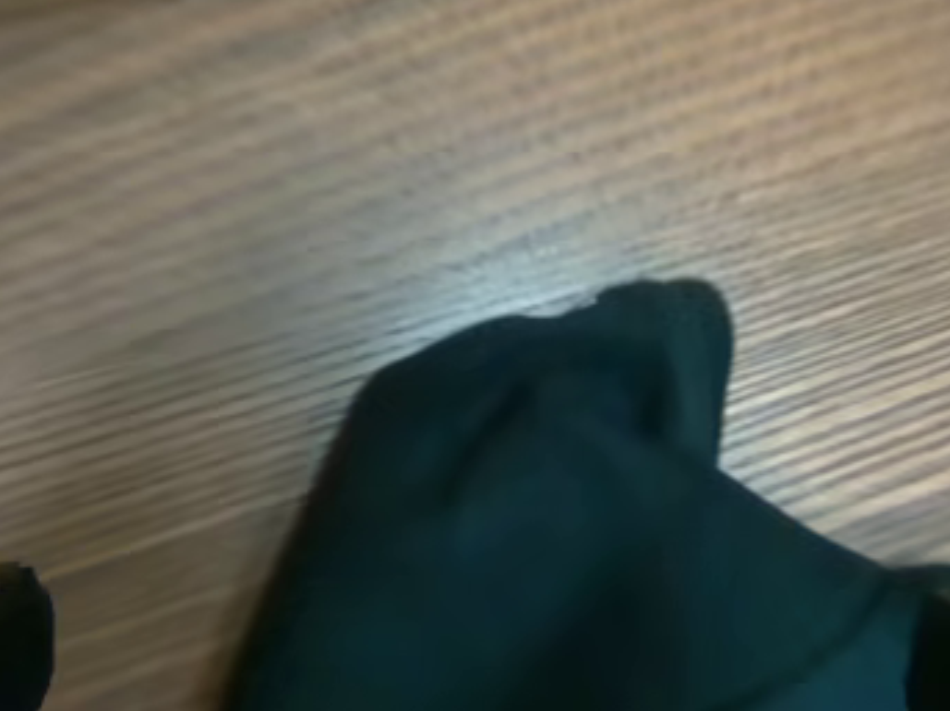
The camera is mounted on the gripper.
To center on the cloth near (555,618), the arm must translate right.
The vertical component of the cloth near (555,618)'s offset from the gripper axis, in the wrist image, is 7.0 cm down.
The along-axis distance from the fingertips to the cloth near (555,618) works out to 6.8 cm.
